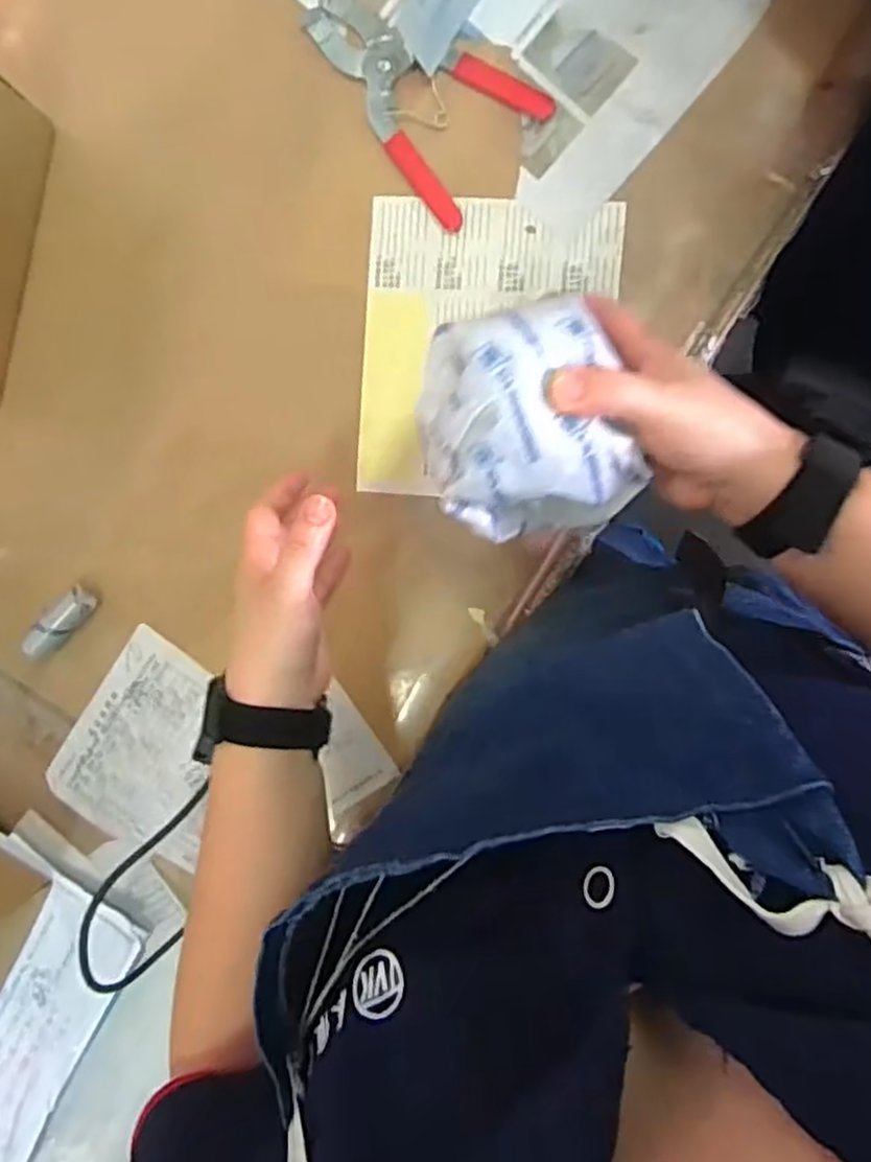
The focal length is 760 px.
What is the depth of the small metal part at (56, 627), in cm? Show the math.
Endpoints: (26, 657), (93, 590)
Real size ≈ 6.7 cm
Size in pixels = √((93 − 26)² + (657 − 590)²) = 95 px
Distance = focal length × real size ÷ size in pixels = 760 × 6.7 ÷ 95 = 53.6 cm
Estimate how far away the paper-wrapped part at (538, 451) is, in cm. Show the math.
Endpoints: (496, 312), (554, 532)
Real size ≈ 11.0 cm
Size in pixels = √((554 − 496)² + (532 − 312)²) = 228 px
Distance = focal length × real size ÷ size in pixels = 760 × 11.0 ÷ 228 = 36.7 cm
